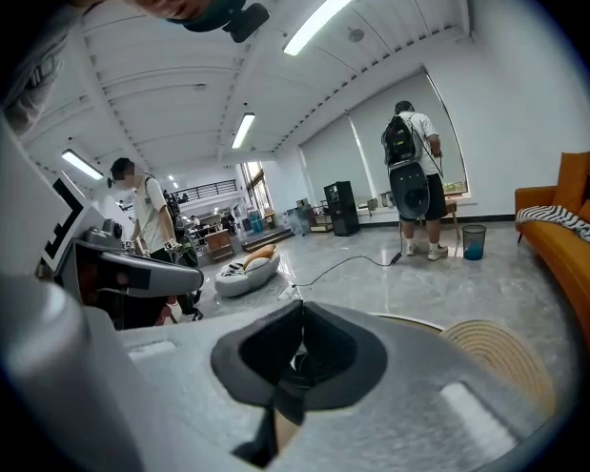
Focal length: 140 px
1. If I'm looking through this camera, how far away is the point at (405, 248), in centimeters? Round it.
149
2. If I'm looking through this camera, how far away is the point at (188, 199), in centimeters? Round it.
692
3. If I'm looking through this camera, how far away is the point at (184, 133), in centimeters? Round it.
215
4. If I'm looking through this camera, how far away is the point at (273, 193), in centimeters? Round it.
560
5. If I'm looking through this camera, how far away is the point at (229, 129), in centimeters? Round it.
249
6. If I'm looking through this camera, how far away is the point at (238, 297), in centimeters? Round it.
156
